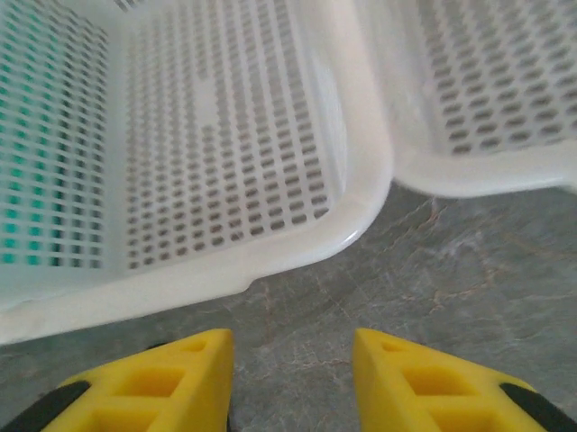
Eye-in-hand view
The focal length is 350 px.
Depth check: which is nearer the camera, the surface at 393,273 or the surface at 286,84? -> surface at 393,273
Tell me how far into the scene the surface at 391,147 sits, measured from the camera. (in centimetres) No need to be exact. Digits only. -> 13
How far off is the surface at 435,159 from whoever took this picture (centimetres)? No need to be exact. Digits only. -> 12
